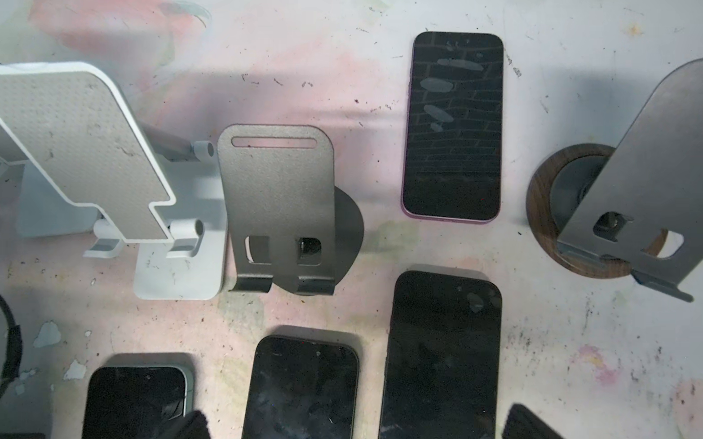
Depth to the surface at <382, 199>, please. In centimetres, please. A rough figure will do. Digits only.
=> 23
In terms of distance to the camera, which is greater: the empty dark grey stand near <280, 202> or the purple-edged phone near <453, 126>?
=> purple-edged phone
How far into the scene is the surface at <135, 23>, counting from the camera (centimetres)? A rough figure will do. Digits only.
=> 30
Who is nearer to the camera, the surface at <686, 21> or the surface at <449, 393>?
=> surface at <449, 393>
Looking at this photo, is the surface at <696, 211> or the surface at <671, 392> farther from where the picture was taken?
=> surface at <671, 392>
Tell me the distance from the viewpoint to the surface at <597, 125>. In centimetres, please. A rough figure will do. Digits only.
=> 24
